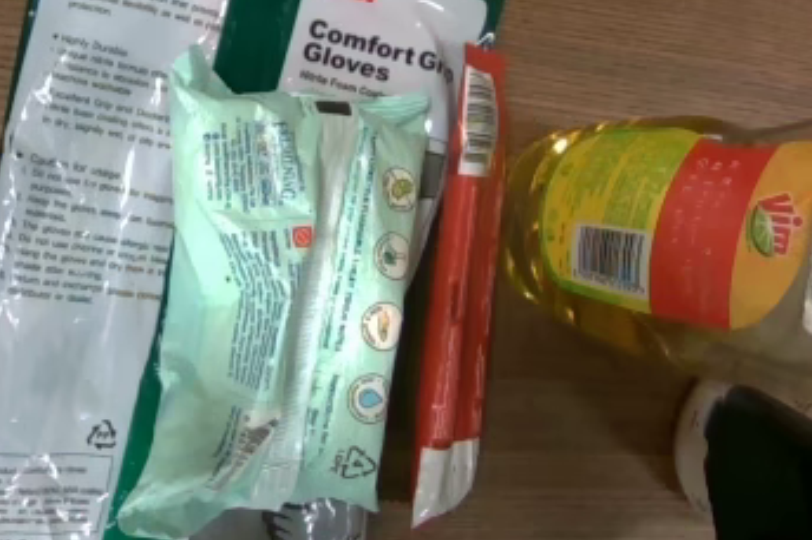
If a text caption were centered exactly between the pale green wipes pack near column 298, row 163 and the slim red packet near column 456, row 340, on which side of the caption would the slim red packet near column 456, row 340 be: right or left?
Right
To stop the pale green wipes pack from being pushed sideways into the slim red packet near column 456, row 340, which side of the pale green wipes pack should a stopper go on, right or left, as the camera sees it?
Right
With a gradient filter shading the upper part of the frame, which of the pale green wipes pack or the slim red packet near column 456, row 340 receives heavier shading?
The pale green wipes pack
